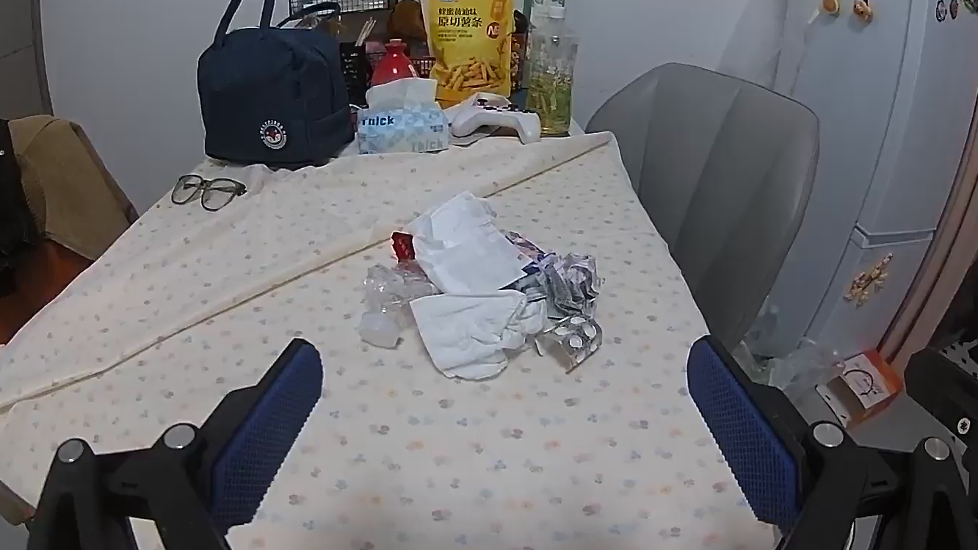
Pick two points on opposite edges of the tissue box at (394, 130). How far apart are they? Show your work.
True size ≈ 13.5 cm
Edge pixels: (357, 133), (447, 127)
Apparent size = √((447 - 357)² + (133 - 127)²) = 90 px
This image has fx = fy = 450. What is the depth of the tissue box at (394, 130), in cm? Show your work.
Distance = focal length × true size / apparent size = 450 × 13.5 / 90 = 67.5 cm
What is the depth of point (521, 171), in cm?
62.3
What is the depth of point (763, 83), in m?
1.18
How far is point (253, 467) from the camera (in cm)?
6.6
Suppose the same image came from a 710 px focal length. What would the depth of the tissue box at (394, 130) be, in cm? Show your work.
Distance = focal length × true size / apparent size = 710 × 13.5 / 90 = 106.5 cm
